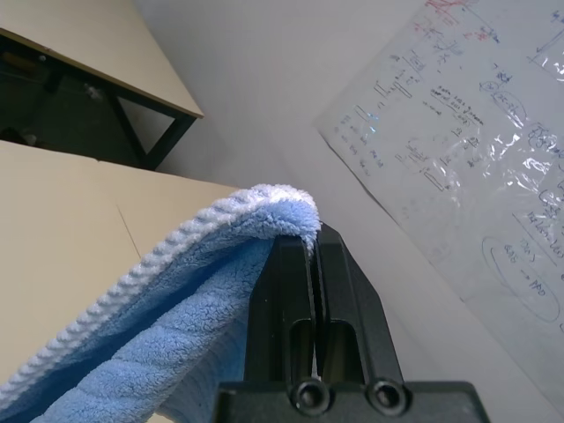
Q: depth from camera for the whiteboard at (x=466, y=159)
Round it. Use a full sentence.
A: The whiteboard at (x=466, y=159) has a depth from the camera of 44 in.
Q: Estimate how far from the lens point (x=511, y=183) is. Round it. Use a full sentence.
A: The camera sees point (x=511, y=183) at a depth of 42 in.
